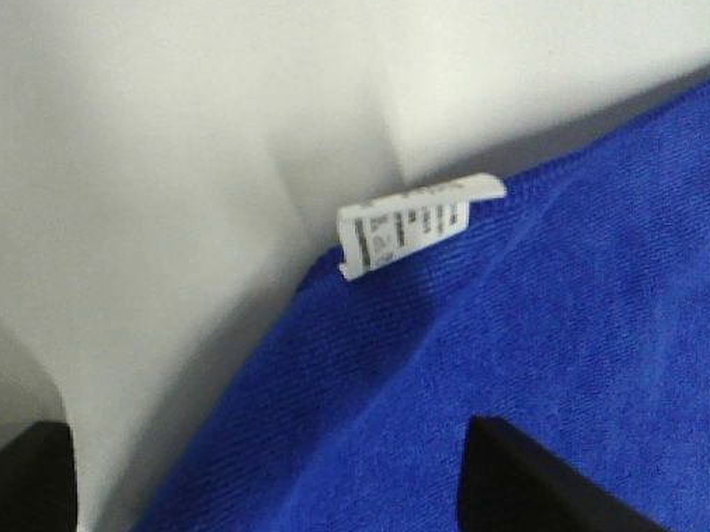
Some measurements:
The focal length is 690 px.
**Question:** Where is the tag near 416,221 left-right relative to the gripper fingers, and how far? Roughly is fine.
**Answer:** 3 centimeters to the right

